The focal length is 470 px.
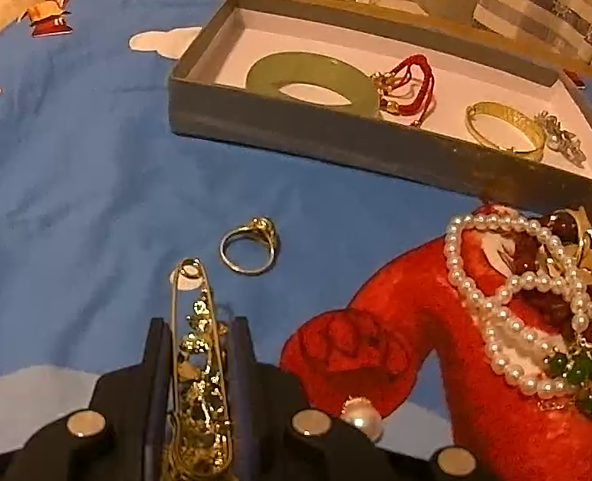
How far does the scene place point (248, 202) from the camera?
209mm

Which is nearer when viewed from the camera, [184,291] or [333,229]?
[184,291]

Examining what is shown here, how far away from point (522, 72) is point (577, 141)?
0.322 ft

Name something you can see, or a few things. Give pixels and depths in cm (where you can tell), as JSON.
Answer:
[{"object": "gold ring", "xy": [251, 245]}, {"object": "red cord bracelet", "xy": [414, 84]}, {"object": "loose pearl", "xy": [362, 418]}, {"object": "gold pin brooch", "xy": [198, 372], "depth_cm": 11.6}, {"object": "gold bangle", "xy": [504, 127]}, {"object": "green jade bangle", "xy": [310, 74]}]

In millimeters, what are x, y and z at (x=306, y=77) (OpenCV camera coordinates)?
(9, -103, 290)

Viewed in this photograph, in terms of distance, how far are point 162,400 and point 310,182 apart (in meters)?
0.153

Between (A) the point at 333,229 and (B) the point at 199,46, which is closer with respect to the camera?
(A) the point at 333,229

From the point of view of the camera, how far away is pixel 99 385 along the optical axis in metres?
0.091

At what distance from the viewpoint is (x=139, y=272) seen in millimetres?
171

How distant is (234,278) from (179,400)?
0.071 m

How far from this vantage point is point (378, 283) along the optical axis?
0.624ft

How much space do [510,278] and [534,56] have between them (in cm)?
38.2

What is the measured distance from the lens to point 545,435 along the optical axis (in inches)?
5.84

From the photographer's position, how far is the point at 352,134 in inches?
8.88

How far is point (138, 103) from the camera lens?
24.9 cm

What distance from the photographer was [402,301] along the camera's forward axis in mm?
185

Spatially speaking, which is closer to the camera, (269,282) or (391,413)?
(391,413)

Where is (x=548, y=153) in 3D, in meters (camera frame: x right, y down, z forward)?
(0.181, -0.057, 0.297)
